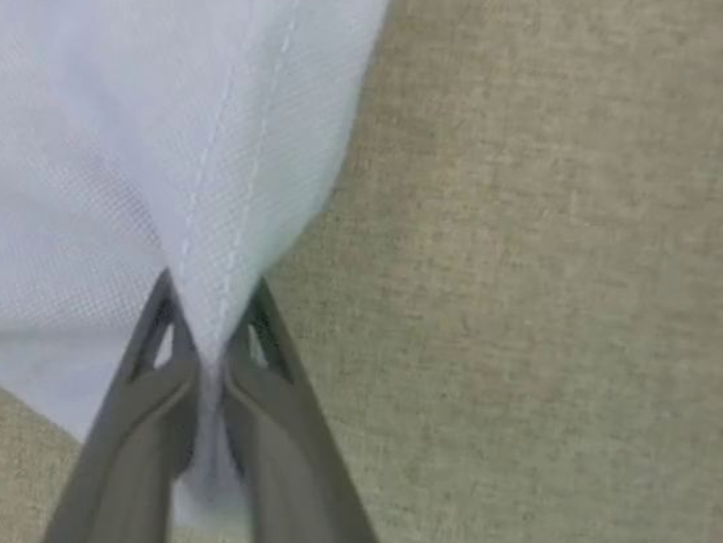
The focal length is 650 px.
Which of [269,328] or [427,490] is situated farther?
[427,490]

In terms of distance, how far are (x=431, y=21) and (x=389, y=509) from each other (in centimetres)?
9.9

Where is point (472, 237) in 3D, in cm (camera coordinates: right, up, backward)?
(2.1, 0.7, -13.7)

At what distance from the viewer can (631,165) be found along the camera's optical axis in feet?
0.450

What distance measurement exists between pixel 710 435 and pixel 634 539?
0.98 inches

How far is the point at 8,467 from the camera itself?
14.0 cm

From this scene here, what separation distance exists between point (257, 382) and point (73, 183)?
66mm

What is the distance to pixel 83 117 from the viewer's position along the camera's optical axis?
11.5 cm

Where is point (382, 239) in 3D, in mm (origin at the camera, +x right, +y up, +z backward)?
(4, 7, -136)

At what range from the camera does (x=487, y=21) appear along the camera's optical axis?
13.3 centimetres

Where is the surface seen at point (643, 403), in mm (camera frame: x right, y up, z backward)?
(53, -25, -142)

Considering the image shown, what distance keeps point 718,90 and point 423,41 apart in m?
0.056

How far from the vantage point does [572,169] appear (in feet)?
0.447

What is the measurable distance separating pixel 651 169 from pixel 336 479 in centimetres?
9.8

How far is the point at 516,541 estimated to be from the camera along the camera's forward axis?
0.144 meters

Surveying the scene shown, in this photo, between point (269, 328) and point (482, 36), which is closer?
point (269, 328)

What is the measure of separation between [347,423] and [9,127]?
0.300 ft

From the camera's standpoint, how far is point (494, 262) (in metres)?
0.137

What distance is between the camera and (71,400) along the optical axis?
0.435 feet

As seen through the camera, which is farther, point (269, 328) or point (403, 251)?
point (403, 251)

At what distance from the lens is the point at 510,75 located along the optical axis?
134 mm
